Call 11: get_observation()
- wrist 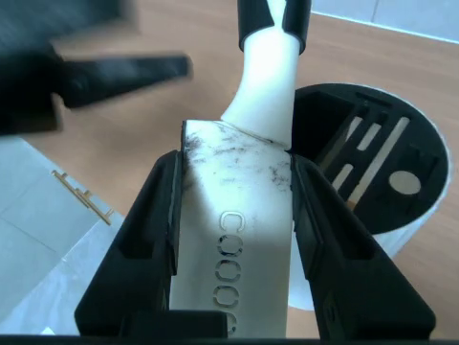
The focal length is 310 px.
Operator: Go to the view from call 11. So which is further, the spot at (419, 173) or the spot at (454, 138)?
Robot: Seen from the camera, of the spot at (419, 173) and the spot at (454, 138) the further one is the spot at (454, 138).
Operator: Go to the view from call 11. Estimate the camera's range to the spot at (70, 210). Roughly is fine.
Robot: Along the camera's viewing axis, the spot at (70, 210) is 146 cm out.
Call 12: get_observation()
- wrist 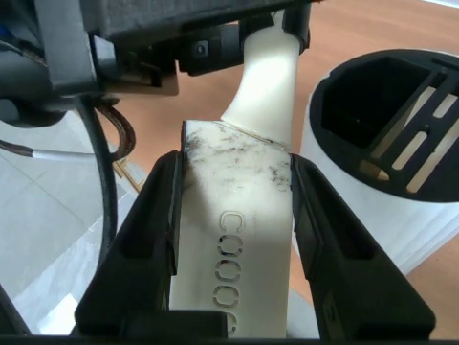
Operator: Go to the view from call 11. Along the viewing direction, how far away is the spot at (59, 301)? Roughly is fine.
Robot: The distance from the camera to the spot at (59, 301) comes out to 147 cm.
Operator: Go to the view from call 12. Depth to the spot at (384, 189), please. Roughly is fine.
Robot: Seen from the camera, the spot at (384, 189) lies at a depth of 20 cm.
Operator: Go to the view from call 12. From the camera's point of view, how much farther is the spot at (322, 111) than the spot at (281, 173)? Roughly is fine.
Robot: Relative to the camera, the spot at (322, 111) is deeper than the spot at (281, 173) by 8 cm.
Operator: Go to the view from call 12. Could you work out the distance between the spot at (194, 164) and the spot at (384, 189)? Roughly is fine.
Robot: Between the spot at (194, 164) and the spot at (384, 189), the distance is 12 cm.
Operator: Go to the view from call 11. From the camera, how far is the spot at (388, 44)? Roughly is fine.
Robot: The camera is separated from the spot at (388, 44) by 62 cm.
